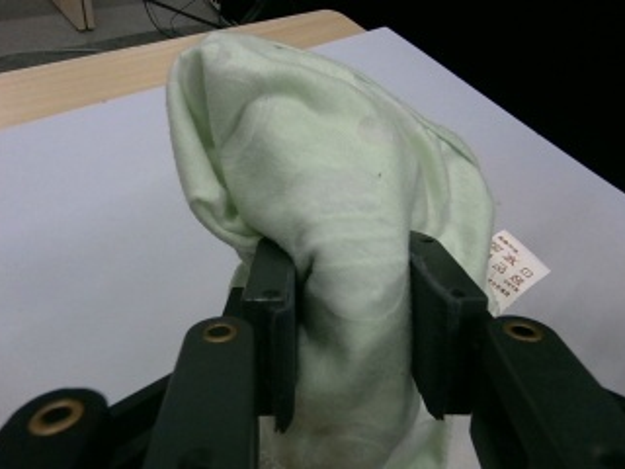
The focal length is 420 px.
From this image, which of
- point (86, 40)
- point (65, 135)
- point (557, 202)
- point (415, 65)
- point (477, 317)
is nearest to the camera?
point (477, 317)

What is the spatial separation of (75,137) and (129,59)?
168 millimetres

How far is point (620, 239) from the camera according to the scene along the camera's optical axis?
0.424 m

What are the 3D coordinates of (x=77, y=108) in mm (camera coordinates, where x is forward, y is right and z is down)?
(387, -218, -117)

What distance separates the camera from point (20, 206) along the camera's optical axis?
0.288 metres

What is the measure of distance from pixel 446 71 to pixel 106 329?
0.519 meters

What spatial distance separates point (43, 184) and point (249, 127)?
28.6 cm

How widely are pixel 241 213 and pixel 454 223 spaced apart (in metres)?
0.055

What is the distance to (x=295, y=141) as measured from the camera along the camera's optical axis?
0.085m

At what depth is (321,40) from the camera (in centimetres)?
57.6

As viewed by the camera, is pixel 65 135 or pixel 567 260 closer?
pixel 65 135

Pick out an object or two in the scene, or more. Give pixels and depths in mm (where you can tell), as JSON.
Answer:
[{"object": "small white label", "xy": [514, 268]}, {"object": "cloth", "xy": [336, 213], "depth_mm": 82}]

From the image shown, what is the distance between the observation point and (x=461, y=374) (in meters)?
0.074

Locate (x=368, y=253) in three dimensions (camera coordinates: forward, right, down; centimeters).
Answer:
(8.1, 1.1, 0.4)

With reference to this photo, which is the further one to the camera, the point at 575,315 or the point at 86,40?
the point at 86,40

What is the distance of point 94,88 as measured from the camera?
41.3cm

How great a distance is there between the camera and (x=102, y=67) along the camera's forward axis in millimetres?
443

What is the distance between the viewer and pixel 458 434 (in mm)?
259
